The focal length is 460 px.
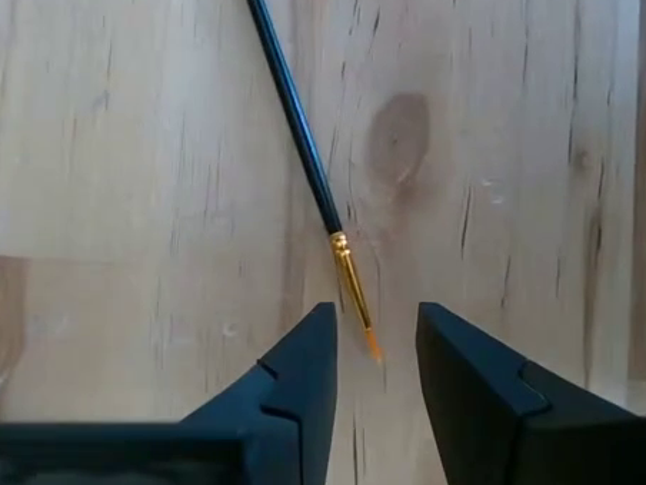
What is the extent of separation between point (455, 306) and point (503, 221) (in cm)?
2.6

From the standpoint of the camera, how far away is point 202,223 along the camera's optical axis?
124 millimetres

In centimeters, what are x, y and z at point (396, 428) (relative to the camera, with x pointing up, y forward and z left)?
(-4.8, 11.9, -1.9)

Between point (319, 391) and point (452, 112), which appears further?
point (452, 112)

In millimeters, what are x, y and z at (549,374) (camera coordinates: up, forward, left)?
(-20, 69, -34)

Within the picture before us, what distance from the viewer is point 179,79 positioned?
12.7 centimetres

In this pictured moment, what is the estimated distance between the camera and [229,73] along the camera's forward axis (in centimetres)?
12.6

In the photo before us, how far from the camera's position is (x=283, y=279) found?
0.12 m

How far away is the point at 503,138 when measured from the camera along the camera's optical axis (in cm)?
12.2

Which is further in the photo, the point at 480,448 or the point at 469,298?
the point at 469,298

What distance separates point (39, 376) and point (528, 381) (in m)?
0.12

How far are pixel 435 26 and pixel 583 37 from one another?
0.133ft

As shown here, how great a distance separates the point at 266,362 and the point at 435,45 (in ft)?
0.32

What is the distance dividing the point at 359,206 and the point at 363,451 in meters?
0.06

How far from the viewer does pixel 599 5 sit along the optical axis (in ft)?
0.40

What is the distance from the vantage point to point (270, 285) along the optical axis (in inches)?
4.82

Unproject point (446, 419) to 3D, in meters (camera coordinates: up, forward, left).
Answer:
(-0.032, 0.083, -0.022)

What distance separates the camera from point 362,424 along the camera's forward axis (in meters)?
0.12

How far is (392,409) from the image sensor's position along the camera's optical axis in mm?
119

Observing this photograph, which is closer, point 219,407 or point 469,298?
point 219,407

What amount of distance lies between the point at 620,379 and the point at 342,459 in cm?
7.5
